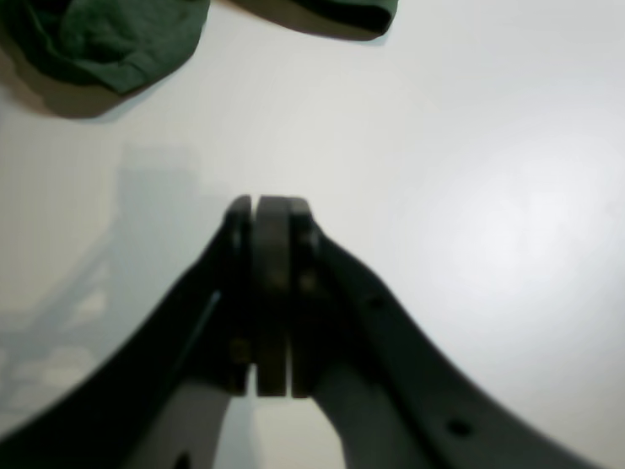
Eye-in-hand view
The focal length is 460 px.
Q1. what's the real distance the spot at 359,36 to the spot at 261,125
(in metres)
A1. about 0.108 metres

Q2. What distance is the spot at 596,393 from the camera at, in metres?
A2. about 0.226 metres

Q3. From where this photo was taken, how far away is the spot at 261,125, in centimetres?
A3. about 26.8 centimetres

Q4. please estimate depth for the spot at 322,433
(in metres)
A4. about 0.191 metres

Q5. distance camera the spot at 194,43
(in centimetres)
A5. about 28.2 centimetres

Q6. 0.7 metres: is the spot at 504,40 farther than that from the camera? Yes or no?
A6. no

